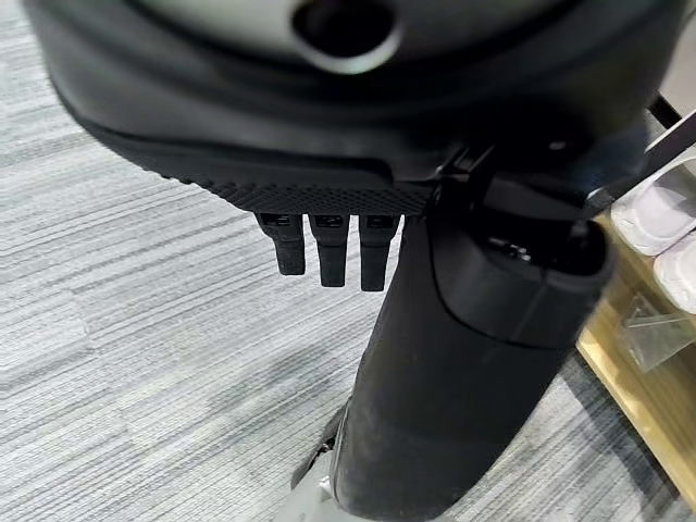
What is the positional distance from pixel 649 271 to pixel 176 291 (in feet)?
2.169

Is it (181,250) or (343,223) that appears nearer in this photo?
(343,223)

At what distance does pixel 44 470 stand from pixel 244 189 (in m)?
0.592

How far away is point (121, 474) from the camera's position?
1.432 ft

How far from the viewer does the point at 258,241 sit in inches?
23.70

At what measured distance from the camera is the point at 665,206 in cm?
41.4

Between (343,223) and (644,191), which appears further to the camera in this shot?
(644,191)

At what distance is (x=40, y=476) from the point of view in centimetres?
41.5

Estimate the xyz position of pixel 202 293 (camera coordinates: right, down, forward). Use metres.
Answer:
(-0.268, 0.033, 0.546)

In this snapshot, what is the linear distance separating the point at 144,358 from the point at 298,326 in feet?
0.754

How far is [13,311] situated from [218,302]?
281 millimetres

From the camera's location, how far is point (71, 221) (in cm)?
54.3

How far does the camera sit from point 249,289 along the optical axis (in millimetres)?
566

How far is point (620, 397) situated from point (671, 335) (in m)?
0.122

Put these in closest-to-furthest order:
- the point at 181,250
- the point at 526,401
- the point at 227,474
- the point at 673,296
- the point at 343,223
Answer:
1. the point at 526,401
2. the point at 343,223
3. the point at 673,296
4. the point at 227,474
5. the point at 181,250

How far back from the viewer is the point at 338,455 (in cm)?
9.5

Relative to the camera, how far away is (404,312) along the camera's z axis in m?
0.061

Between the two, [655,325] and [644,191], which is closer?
[644,191]

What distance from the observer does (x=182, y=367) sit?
498 mm

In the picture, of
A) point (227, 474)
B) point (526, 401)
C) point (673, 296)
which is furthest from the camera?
point (227, 474)

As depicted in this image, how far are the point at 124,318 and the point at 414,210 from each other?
0.583 metres

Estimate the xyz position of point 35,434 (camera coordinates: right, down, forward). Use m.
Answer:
(-0.438, 0.215, 0.429)

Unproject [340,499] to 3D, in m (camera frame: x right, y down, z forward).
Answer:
(-0.007, 0.065, 0.095)
